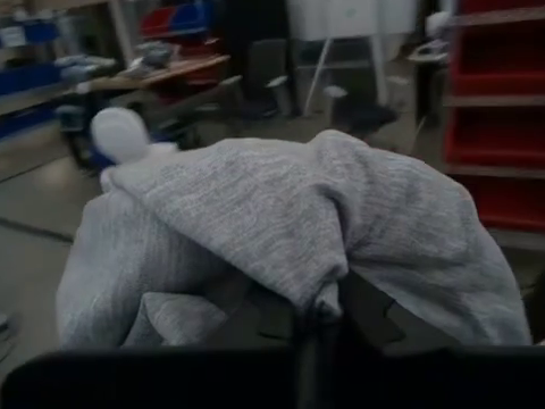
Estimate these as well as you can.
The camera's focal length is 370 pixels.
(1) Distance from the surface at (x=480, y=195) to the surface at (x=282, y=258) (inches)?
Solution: I'd say 87.0 in.
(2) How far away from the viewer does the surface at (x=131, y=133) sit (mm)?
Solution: I'd estimate 2695 mm.
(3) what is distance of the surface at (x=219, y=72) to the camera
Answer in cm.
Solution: Roughly 438.6 cm.
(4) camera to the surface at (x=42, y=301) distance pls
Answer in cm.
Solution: I'd estimate 244.0 cm.
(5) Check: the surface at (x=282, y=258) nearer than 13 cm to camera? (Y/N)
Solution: Y
